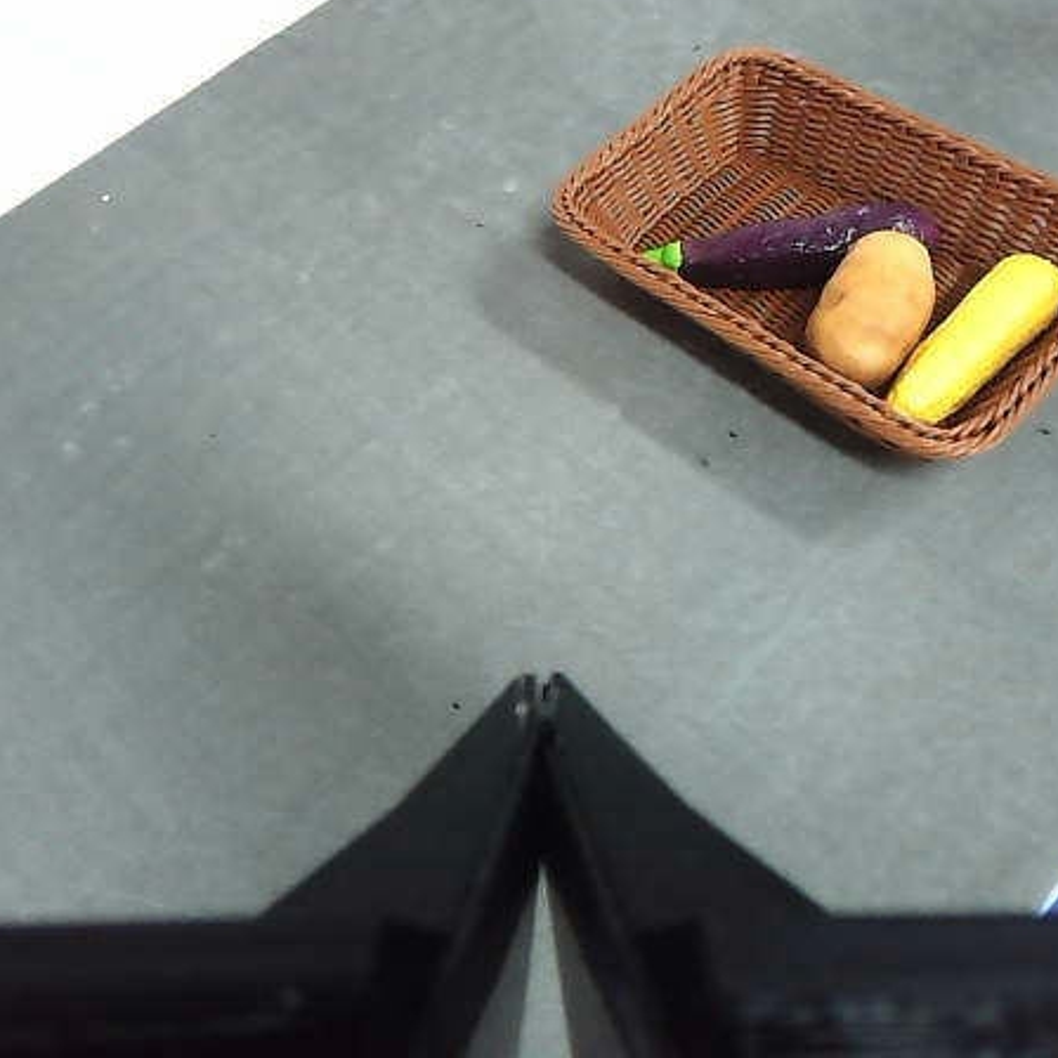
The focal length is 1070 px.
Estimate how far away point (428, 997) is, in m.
0.068
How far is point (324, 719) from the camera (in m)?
0.541
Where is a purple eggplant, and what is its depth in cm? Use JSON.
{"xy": [806, 244], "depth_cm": 60.2}
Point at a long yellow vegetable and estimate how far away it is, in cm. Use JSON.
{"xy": [976, 338], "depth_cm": 54.3}
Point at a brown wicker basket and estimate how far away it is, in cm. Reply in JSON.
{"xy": [688, 123], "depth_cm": 67.0}
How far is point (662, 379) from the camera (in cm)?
62.8
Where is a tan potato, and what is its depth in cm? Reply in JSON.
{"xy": [874, 310], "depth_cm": 54.7}
